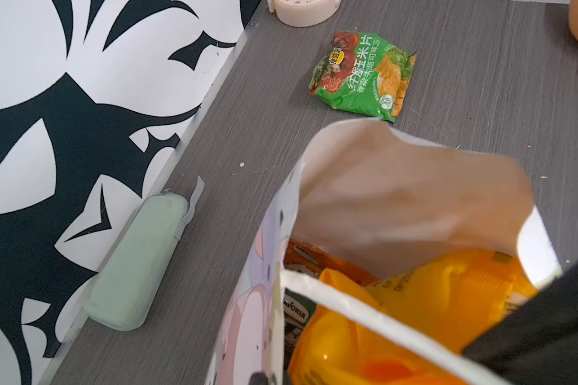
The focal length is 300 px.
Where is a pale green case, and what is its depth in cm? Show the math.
Position in the image: (130, 277)
Endpoints: (122, 237), (170, 259)
Apparent size = √((170 - 122)² + (259 - 237)²) = 53 px
Actual size ≈ 7.1 cm
Distance from the camera = focal length × actual size / apparent size = 300 × 7.1 / 53 = 40.2 cm
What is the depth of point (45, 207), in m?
0.361
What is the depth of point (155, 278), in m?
0.385
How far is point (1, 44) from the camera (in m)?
0.285
